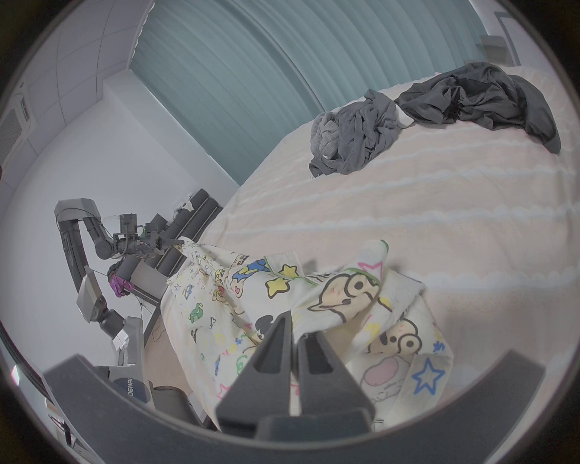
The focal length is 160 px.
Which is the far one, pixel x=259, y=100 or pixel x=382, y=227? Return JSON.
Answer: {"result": "pixel x=259, y=100"}
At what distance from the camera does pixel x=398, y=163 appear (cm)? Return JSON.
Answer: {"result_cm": 22.5}
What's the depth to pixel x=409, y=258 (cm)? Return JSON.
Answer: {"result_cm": 13.4}
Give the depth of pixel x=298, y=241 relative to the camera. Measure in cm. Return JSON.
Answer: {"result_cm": 25.6}
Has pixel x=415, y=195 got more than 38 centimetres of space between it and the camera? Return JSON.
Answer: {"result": false}
